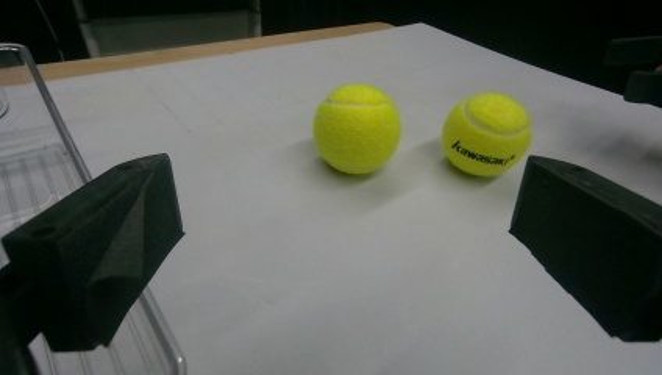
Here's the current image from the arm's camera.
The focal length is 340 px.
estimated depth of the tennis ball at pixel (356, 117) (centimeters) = 22.6
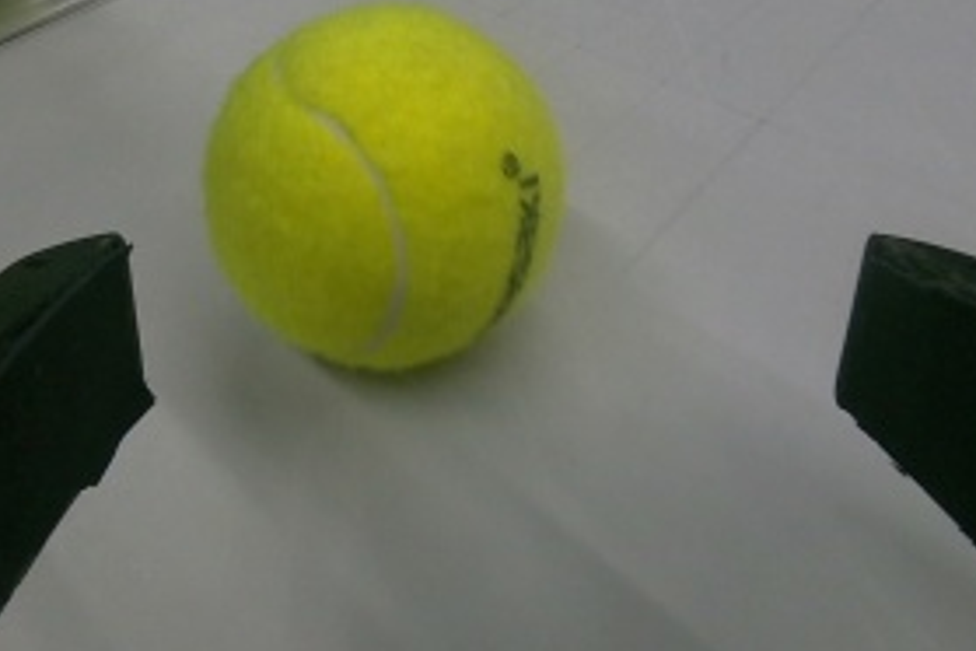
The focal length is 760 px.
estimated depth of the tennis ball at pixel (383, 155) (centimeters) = 11.4
